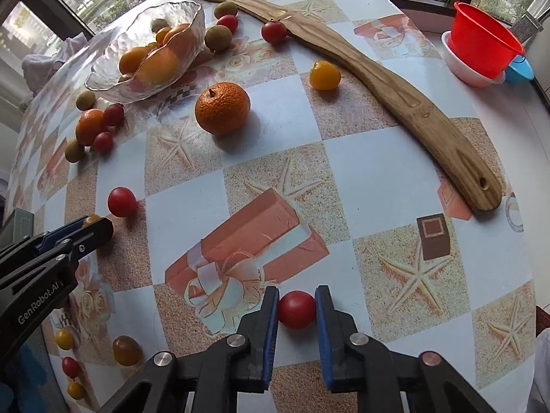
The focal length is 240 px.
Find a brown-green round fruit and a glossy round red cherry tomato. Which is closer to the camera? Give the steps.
Brown-green round fruit: pixel (219, 35), depth ≈ 14.8 cm
Glossy round red cherry tomato: pixel (297, 306), depth ≈ 10.3 cm
Comparison: 10.3 < 14.8
Answer: glossy round red cherry tomato
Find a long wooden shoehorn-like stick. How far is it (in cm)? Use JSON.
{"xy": [435, 131], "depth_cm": 12.3}
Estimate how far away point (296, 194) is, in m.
0.14
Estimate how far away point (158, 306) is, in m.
0.14
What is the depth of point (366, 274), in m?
0.13
